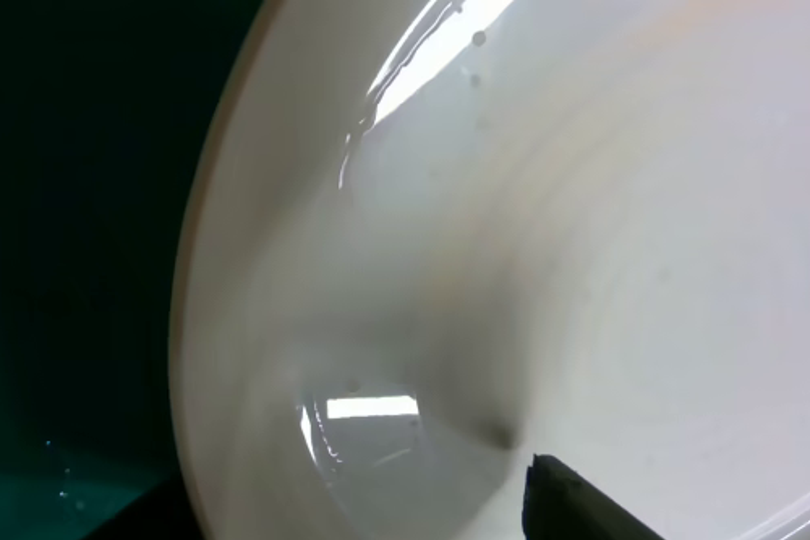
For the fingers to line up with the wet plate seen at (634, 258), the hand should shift 5 cm right.
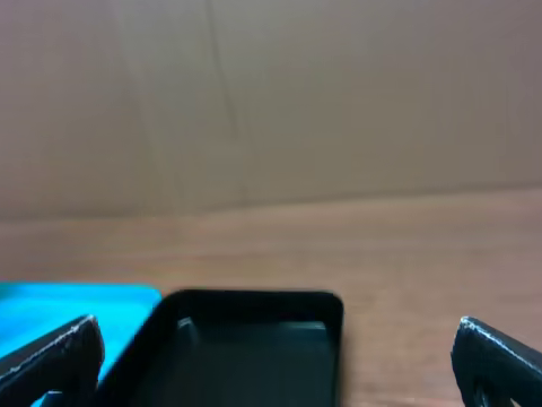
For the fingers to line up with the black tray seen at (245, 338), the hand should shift 3 cm left.
